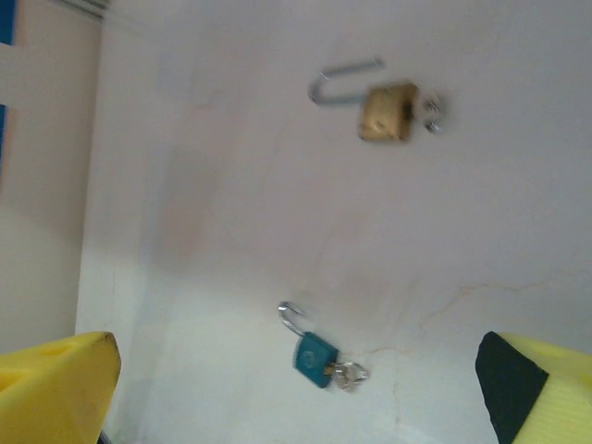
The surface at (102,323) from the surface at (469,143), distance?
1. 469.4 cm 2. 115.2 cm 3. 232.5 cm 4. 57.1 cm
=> 4. 57.1 cm
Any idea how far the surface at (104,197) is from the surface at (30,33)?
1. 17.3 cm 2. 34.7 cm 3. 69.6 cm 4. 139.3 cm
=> 2. 34.7 cm
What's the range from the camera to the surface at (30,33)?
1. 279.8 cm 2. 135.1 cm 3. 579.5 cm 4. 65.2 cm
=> 4. 65.2 cm
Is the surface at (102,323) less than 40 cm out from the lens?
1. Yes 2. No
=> 2. No
